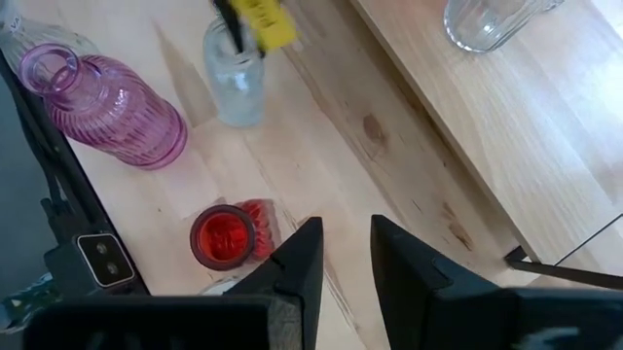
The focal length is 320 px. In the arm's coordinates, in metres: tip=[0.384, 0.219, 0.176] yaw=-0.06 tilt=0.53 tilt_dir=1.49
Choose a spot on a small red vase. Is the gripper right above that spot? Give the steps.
Small red vase: at (223, 236)
Spot straight below the gripper: (326, 230)
Offset right in the image ≈ -0.064 m
Offset up in the image ≈ -0.004 m
Image right, in the arm's axes = (cos(yaw), sin(yaw)) = (cos(-0.06), sin(-0.06)) = (0.998, -0.060)
Image up, in the arm's axes = (-sin(yaw), cos(yaw)) = (0.060, 0.998)
Move = offset right * image right + offset up * image up = -0.064 * (0.998, -0.060) + (-0.004) * (0.060, 0.998) = (-0.064, 0.000) m
New position = tip + move = (0.384, 0.219) + (-0.064, 0.000) = (0.320, 0.219) m
Length of the move = sqrt((-0.064)^2 + 0.000^2) = 0.064 m
Lined up (within 0.02 m)? 0.064 >= 0.02, so no
